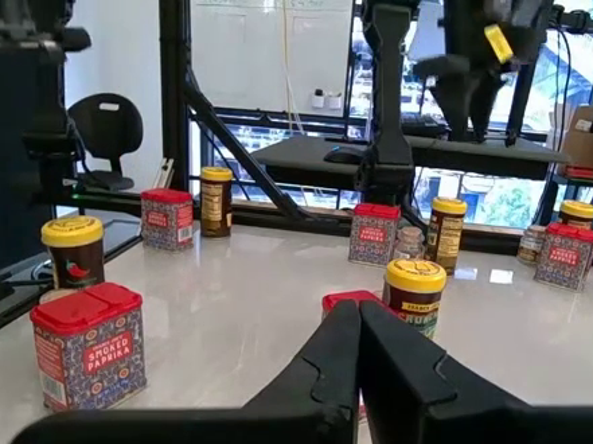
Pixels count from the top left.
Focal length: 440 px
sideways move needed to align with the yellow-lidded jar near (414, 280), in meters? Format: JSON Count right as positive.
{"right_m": 0.065}
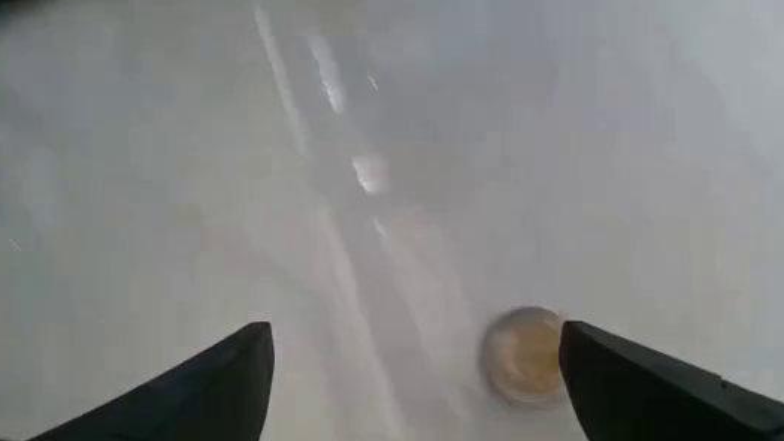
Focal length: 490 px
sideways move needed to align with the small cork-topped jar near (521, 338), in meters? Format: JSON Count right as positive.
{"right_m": 0.063}
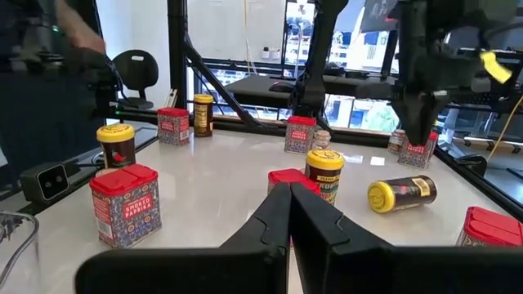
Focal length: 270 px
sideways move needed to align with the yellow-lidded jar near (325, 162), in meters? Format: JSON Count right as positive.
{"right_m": 0.066}
